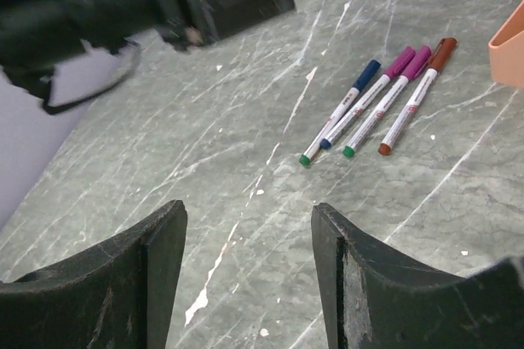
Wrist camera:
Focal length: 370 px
Q: lateral offset of the blue pen cap at (372,66) from the end effector's fingertips. Answer in centimetres. Leave out the unit. Positive means right.
Answer: +12.3
Fingertips to the white pen at (413,69), what's the distance (centimetres)? Leave out the unit.
Answer: 29.3
Suppose you drive the end effector forward by 16 cm. Would you still come up short of the blue pen cap at (372,66)? Write 1 for yes and 0 for no.
Answer: 1
